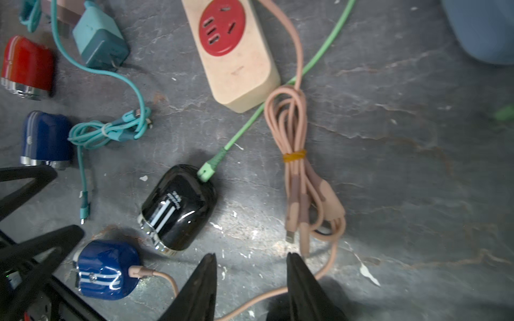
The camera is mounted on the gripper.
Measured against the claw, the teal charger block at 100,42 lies left.
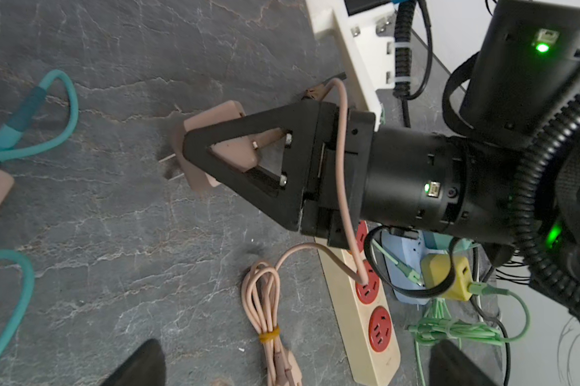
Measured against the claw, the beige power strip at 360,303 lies right.
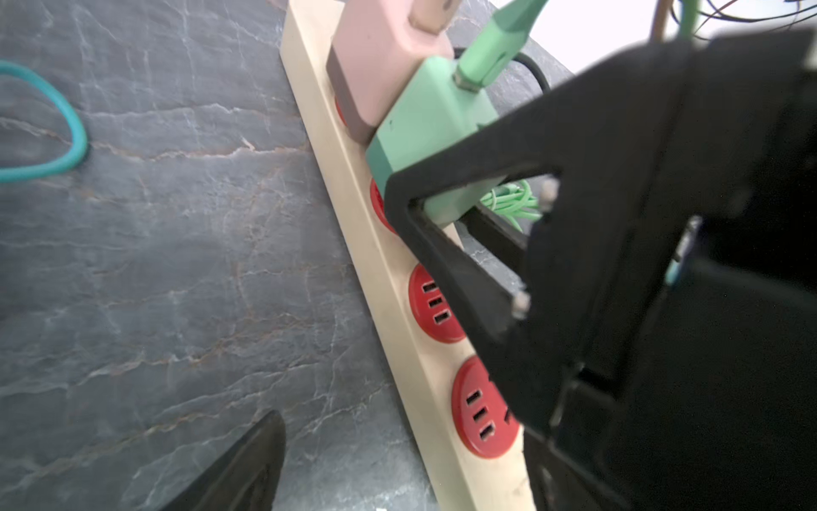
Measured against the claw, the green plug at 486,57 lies right.
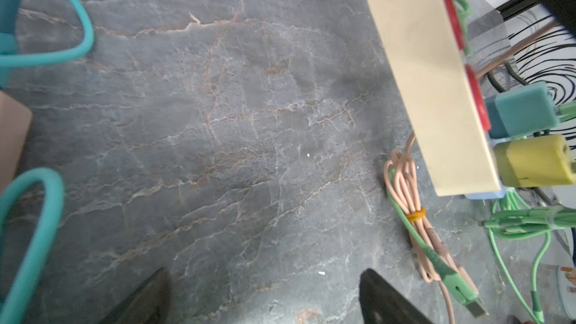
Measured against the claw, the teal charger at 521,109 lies right.
